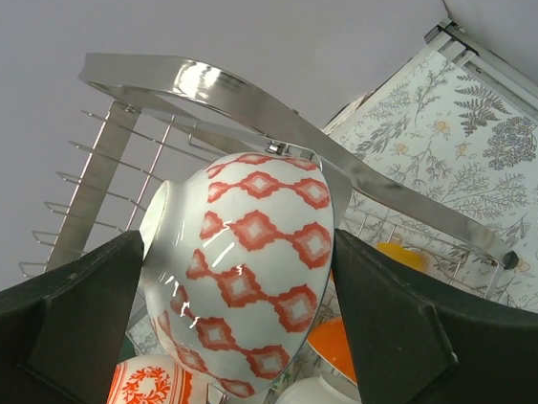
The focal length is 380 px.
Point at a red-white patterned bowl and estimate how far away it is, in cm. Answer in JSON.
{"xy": [237, 238], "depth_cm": 13.6}
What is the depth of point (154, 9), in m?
0.396
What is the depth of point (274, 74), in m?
0.529
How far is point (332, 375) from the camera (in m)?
0.414
